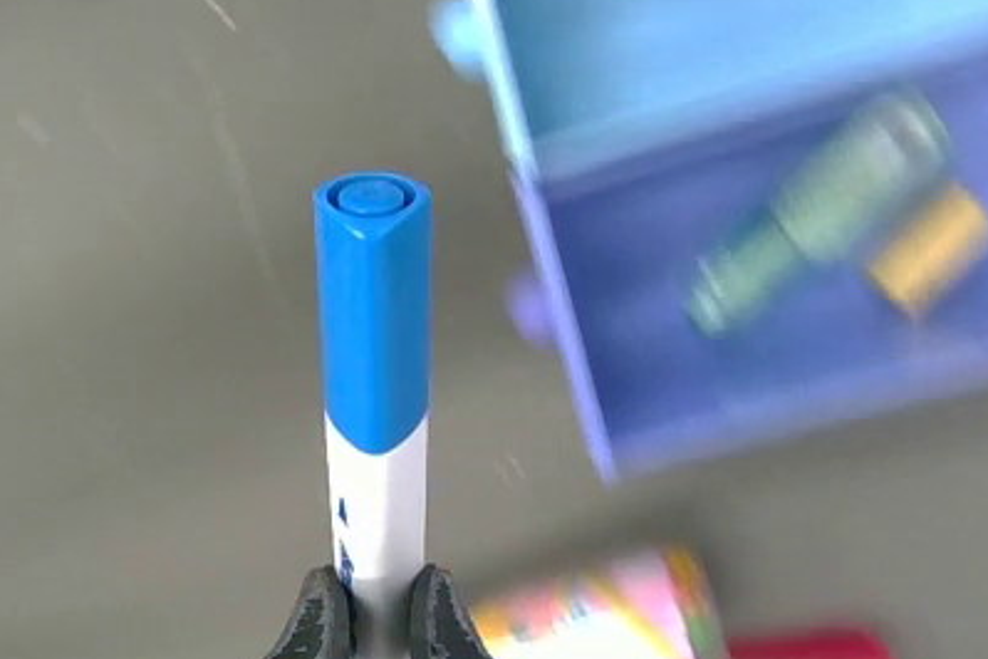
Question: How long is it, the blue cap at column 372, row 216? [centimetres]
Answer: About 3.2 cm.

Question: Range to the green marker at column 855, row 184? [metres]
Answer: 0.271 m.

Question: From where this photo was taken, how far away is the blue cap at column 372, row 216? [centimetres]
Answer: About 9.9 cm from the camera.

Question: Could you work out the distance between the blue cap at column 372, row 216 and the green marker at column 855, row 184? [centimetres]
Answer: Around 22.1 cm.

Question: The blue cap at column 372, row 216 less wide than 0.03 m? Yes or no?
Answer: yes

